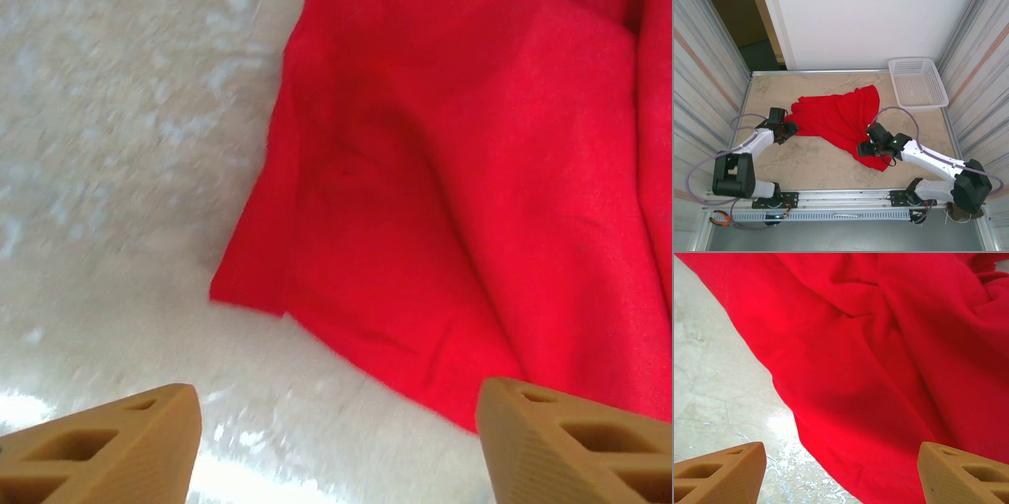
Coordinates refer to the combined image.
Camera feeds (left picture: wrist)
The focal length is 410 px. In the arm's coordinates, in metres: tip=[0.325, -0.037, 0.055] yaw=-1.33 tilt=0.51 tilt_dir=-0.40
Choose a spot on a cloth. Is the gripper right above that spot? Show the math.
Cloth: pixel (236, 289)
Going straight down, the gripper lands at: (295, 350)
Offset right in the picture ≈ -0.019 m
Offset up in the picture ≈ 0.021 m
Picture right, in the arm's axes = (cos(yaw), sin(yaw)) = (cos(-1.33), sin(-1.33)) = (0.238, -0.971)
Picture up, in the arm's axes = (-sin(yaw), cos(yaw)) = (0.971, 0.238)
Move = offset right · picture right + offset up · picture up = -0.019 · (0.238, -0.971) + 0.021 · (0.971, 0.238) = (0.016, 0.023) m
Goal = tip + move = (0.325, -0.037) + (0.016, 0.023) = (0.341, -0.014) m
Distance to move = √(0.016² + 0.023²) = 0.028 m
Lined up (within 0.02 m)? 0.028 ≥ 0.02, so no
